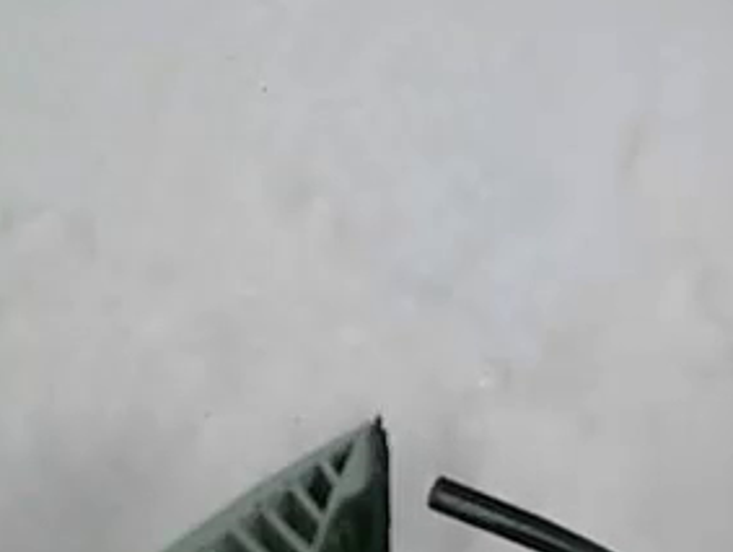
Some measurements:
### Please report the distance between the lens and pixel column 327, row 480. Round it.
12 centimeters

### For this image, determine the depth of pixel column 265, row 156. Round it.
24 centimeters

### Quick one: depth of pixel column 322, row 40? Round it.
25 centimeters

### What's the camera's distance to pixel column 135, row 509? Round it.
20 centimeters

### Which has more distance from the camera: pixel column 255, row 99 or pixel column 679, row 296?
pixel column 255, row 99

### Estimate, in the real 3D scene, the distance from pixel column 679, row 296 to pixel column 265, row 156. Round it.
9 centimeters

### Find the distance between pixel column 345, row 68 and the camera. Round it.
25 centimeters

